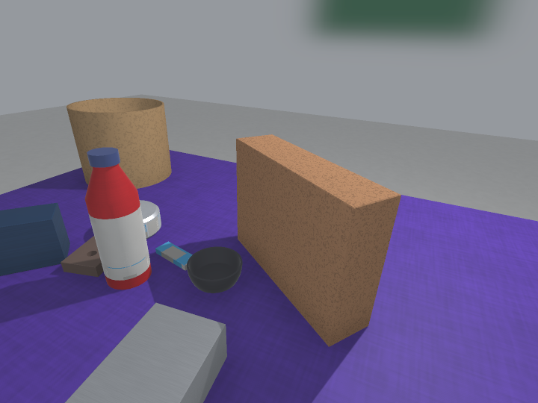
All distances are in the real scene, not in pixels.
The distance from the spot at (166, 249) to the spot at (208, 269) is 7.4 centimeters.
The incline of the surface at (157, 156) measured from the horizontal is 90 deg.
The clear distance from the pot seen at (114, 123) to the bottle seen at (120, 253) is 25.6 centimeters.
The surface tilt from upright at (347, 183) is 90 deg.
